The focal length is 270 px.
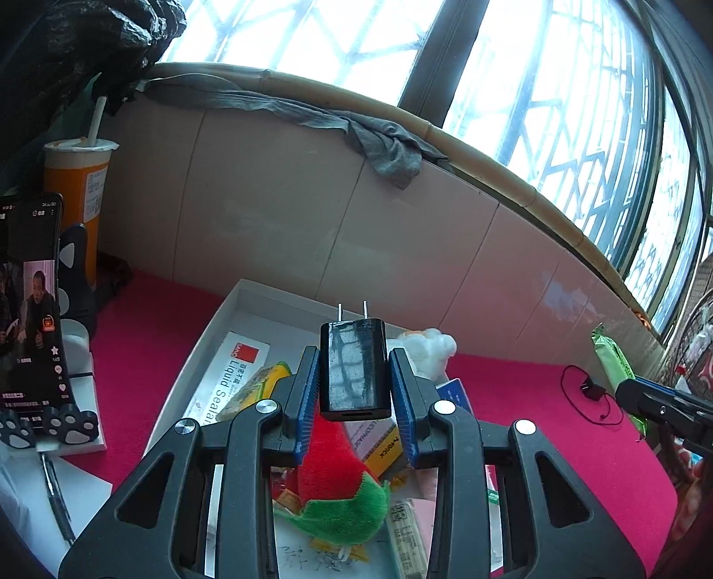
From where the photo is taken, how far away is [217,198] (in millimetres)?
278

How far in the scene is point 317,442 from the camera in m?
0.148

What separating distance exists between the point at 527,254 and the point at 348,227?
11.63 inches

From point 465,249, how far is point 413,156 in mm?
151

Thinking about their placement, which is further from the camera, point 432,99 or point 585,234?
point 585,234

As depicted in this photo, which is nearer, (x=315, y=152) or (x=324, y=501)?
(x=324, y=501)

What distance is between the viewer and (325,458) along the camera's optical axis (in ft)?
0.451

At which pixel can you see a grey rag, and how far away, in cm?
(383, 147), 27.6 cm

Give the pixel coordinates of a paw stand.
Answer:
[76,271]

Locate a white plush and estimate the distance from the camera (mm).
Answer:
(428,348), 259 mm

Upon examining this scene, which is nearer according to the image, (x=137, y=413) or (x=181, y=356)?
(x=137, y=413)

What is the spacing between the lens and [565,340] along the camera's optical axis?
51.3 centimetres

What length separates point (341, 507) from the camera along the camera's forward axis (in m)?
0.106

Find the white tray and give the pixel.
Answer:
(250, 296)

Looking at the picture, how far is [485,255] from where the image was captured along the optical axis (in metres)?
0.369

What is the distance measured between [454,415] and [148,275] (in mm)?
378

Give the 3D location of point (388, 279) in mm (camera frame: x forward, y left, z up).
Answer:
(360, -46, 17)

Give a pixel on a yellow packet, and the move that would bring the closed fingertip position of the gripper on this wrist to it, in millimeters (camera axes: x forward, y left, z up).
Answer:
[259, 388], offset (33, 61, -28)

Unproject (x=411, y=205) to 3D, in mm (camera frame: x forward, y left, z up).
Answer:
(319, -71, 105)

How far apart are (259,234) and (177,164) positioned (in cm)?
13.7

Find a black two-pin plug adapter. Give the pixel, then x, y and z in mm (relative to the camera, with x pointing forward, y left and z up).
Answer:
[354, 368], at (112, -1, -32)

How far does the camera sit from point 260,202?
290mm

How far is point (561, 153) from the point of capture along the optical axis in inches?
20.79
